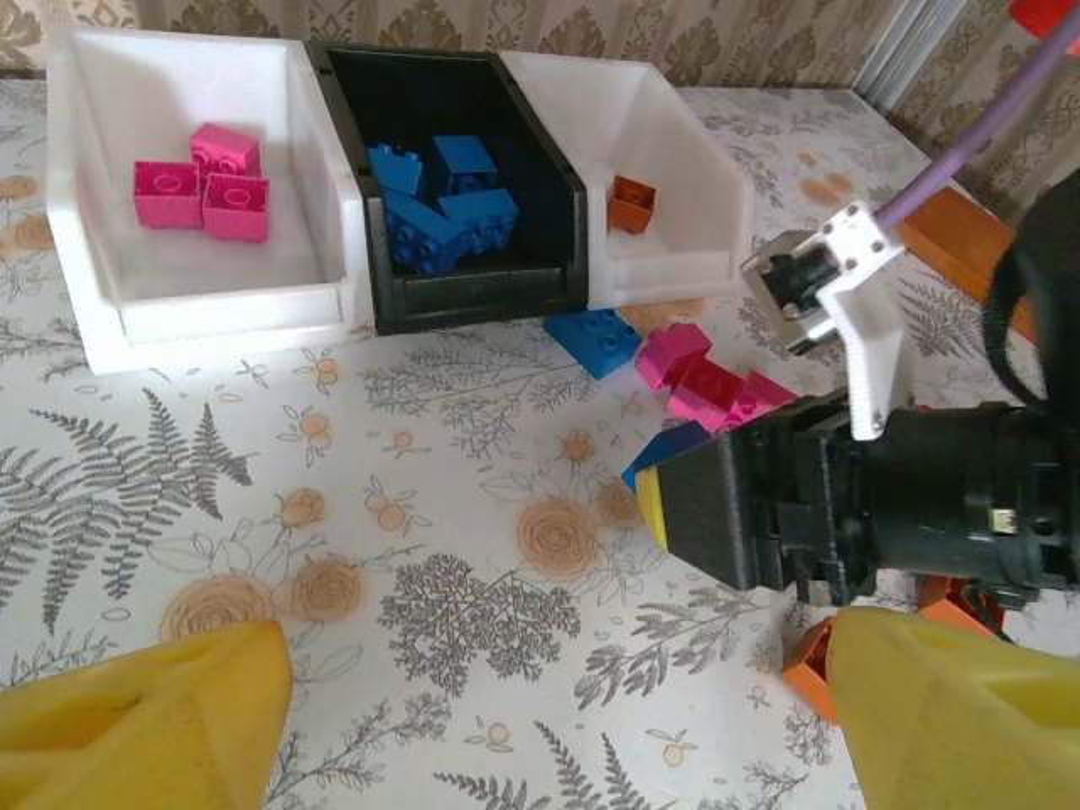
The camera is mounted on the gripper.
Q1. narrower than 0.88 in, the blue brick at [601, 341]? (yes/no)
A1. no

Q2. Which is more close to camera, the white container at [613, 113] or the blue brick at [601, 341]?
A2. the blue brick

